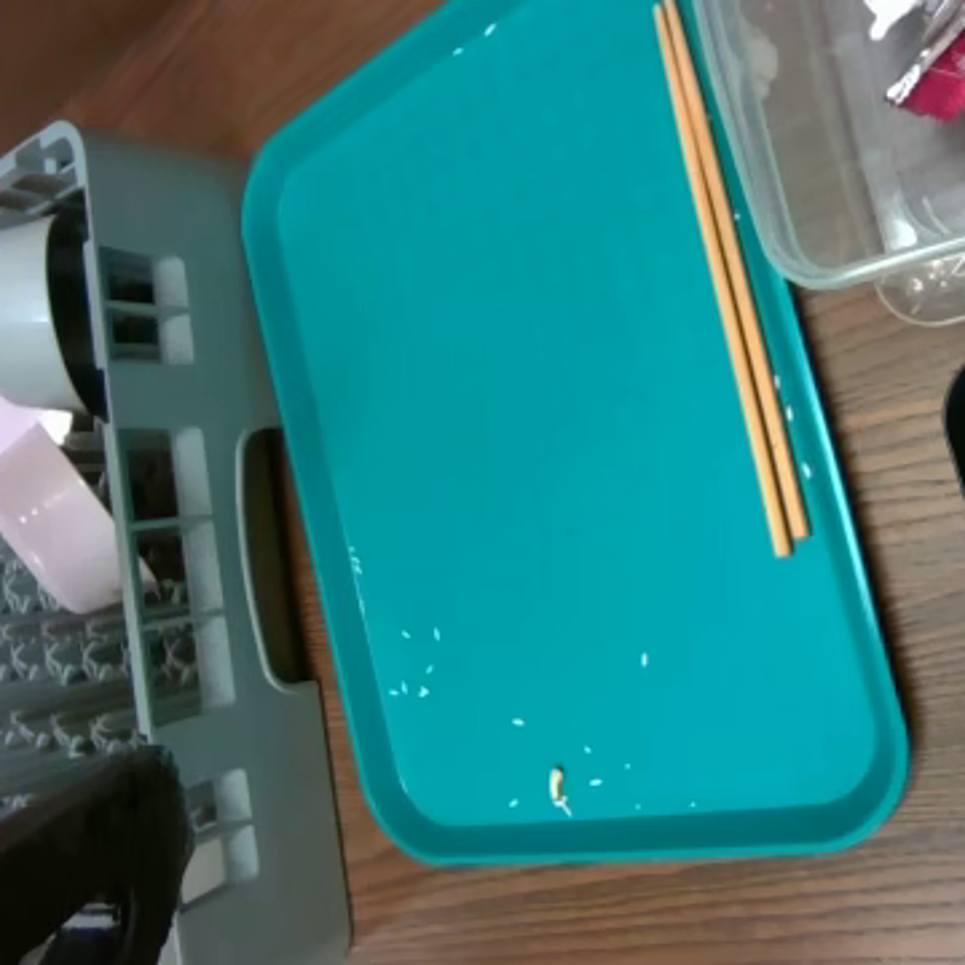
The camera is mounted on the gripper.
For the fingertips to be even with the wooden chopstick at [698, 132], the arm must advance 32 centimeters.
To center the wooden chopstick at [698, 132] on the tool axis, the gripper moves 4 centimeters to the right and 5 centimeters up.
